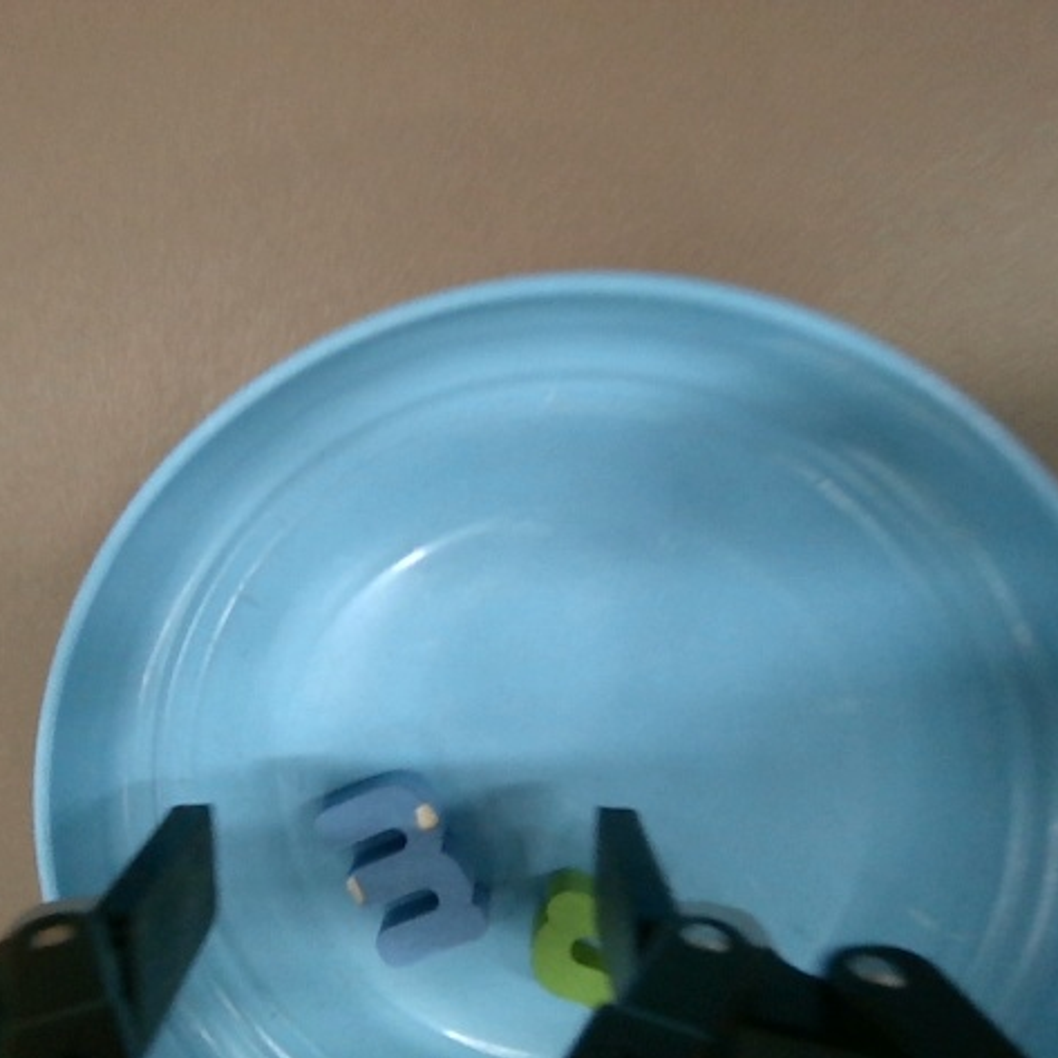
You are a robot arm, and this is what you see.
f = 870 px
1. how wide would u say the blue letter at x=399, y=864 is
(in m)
0.02
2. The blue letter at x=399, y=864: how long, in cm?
4
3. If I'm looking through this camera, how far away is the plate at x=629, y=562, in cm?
17
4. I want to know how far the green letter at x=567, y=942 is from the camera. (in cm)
17
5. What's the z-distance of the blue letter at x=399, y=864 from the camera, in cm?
17
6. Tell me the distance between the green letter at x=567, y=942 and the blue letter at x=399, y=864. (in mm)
36
